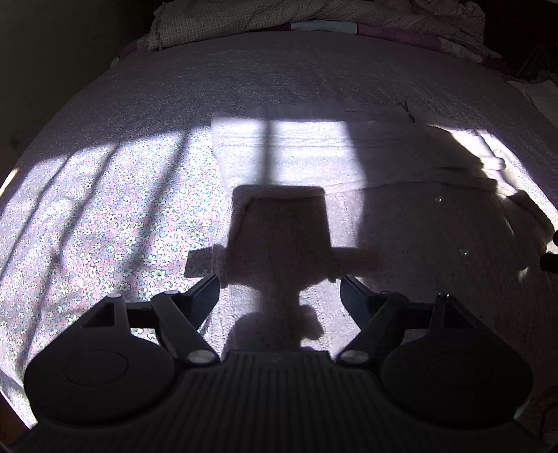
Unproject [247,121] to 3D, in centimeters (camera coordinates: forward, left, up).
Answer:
(34.9, 4.4, 13.8)

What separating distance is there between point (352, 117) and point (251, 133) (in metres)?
0.161

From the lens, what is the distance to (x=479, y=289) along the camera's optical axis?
0.629ft

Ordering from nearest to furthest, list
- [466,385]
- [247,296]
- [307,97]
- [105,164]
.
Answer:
1. [466,385]
2. [247,296]
3. [105,164]
4. [307,97]

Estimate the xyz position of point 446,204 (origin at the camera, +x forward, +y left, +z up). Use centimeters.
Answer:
(25.6, -19.1, 1.7)

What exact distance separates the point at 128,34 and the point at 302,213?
9.914 feet

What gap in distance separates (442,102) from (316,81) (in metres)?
0.283

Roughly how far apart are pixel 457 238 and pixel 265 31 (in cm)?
102.6

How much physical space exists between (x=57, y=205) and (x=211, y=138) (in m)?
0.248

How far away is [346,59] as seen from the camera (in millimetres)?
591

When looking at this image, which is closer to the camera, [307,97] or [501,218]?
[501,218]

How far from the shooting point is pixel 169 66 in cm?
58.5

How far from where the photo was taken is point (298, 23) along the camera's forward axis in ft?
2.861

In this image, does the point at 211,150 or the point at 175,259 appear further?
the point at 211,150

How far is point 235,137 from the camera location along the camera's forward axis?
32.8cm

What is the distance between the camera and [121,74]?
0.605 meters

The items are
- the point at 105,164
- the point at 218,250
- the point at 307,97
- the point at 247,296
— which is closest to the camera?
the point at 247,296

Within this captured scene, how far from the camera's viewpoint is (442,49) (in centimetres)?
86.4

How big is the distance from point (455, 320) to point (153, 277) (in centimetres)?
22.3

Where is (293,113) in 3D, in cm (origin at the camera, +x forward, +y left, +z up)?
(37.1, -2.1, 15.9)

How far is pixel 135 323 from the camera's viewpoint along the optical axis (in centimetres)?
8.4

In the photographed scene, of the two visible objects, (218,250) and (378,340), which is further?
(218,250)

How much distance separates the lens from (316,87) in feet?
1.483
